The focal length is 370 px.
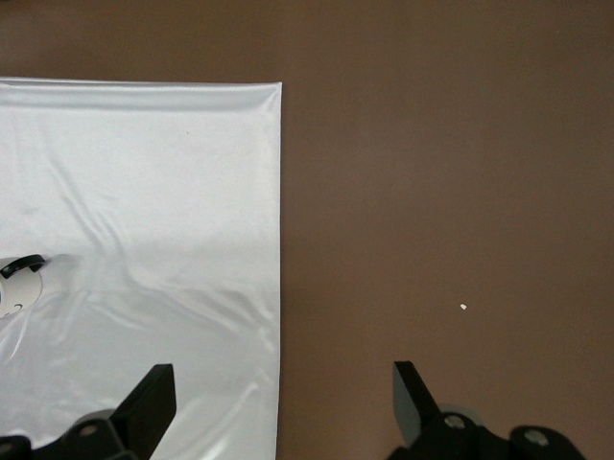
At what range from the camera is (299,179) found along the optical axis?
0.599 meters

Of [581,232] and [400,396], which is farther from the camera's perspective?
[581,232]

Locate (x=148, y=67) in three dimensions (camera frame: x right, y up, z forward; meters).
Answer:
(-0.256, 0.261, 0.585)

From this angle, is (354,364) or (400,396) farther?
(354,364)

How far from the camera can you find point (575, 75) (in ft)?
1.901

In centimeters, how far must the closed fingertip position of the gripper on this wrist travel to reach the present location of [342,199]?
45.6

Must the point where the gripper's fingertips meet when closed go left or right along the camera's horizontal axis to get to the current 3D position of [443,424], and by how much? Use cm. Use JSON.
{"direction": "right", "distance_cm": 4.9}

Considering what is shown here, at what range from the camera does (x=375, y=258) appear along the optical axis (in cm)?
60.9

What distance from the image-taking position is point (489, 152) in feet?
1.941

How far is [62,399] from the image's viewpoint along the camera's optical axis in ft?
2.078

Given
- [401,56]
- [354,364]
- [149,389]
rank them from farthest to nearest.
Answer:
[354,364], [401,56], [149,389]

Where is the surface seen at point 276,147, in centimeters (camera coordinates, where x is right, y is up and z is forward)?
(-5.2, 13.5, 59.4)

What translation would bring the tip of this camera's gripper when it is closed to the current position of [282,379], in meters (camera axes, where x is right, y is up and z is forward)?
(-0.035, -0.191, 0.465)

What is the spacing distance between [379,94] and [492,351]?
46.5cm

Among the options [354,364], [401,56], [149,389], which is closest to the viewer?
[149,389]

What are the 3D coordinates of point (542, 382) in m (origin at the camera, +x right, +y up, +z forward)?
(0.396, -0.257, 0.624)

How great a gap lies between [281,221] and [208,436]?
393mm

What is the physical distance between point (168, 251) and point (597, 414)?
2.541ft

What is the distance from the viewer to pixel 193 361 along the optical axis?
62.5 centimetres

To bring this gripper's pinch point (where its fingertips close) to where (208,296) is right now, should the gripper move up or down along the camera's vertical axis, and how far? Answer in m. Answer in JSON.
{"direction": "down", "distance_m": 0.048}

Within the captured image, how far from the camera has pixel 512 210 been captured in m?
0.599

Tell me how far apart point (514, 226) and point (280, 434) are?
52.7cm

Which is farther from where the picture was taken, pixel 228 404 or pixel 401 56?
pixel 228 404

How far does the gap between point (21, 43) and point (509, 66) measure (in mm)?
772

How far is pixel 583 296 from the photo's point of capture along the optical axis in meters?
0.611

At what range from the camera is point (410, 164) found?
0.595 m

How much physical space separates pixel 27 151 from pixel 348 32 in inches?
21.64
